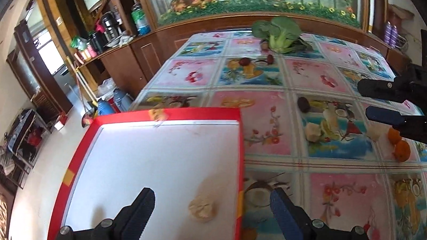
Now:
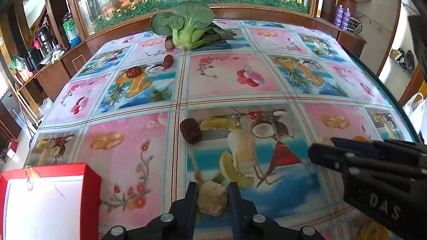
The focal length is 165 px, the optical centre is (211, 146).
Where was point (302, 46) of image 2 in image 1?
[359, 62]
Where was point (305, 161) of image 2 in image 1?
[364, 133]
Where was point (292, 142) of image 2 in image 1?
[357, 122]
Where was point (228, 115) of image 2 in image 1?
[321, 100]
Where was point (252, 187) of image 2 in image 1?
[339, 140]
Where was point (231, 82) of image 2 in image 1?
[318, 82]
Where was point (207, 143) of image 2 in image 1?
[311, 113]
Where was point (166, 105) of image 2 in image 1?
[281, 88]
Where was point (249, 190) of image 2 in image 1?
[337, 141]
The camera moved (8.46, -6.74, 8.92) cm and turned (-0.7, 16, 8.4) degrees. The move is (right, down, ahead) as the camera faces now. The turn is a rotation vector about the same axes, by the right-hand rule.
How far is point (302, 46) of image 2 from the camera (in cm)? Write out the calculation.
In image 1: (359, 62)
Lens distortion: too large to triangulate
Depth by eye ≈ 30.7 cm
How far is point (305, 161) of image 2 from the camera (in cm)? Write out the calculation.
In image 1: (364, 133)
Lens distortion: too large to triangulate
Depth by eye ≈ 14.2 cm
